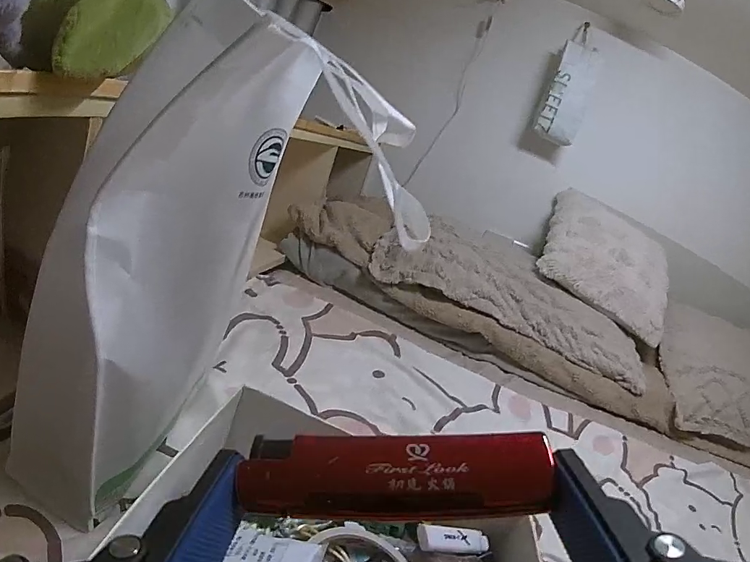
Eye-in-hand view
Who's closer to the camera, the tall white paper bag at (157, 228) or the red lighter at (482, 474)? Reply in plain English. Of the two, the tall white paper bag at (157, 228) and the red lighter at (482, 474), the one nearest the camera is the red lighter.
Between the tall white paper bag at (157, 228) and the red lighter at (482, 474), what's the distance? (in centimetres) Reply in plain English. The 3D distance between the tall white paper bag at (157, 228) and the red lighter at (482, 474) comes to 22.0 cm.
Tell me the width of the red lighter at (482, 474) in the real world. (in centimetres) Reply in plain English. Edge to edge, the red lighter at (482, 474) spans 2.1 cm.
